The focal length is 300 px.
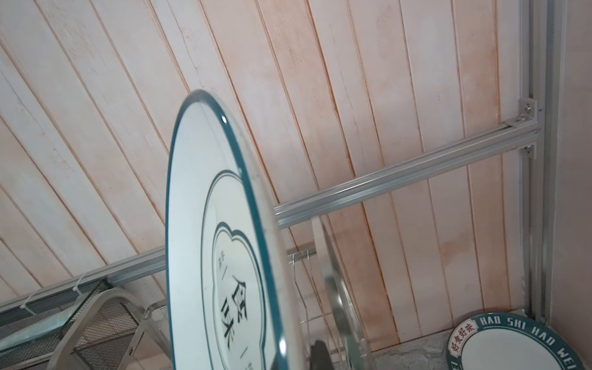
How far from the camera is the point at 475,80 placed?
1.507 feet

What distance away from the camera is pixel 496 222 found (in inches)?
21.98

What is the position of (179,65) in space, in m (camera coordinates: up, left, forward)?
(0.166, 0.173, 0.448)

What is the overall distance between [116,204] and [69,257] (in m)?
0.157

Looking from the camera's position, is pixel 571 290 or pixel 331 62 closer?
pixel 331 62

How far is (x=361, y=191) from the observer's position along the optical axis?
502 mm

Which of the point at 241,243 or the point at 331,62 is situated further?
the point at 331,62

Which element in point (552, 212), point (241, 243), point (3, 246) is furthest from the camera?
point (3, 246)

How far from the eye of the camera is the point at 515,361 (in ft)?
1.702

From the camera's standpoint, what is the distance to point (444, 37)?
0.435m

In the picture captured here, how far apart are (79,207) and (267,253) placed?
1.952ft

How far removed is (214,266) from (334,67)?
0.368 metres

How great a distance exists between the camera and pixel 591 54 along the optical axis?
0.375 metres

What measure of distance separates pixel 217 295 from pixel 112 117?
16.67 inches

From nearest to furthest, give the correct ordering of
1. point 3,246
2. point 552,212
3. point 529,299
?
point 552,212 < point 3,246 < point 529,299

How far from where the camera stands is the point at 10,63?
43.9 cm

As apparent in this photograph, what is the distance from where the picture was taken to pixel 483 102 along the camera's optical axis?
18.60 inches

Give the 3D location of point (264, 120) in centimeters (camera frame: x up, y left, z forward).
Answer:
(9.7, 5.1, 48.2)

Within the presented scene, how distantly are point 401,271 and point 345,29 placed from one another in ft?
1.421

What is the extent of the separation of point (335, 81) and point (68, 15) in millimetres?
383

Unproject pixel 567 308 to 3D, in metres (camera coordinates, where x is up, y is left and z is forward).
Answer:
(-0.220, -0.518, 0.544)

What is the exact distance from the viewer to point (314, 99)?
1.540ft

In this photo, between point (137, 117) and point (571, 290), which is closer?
point (137, 117)
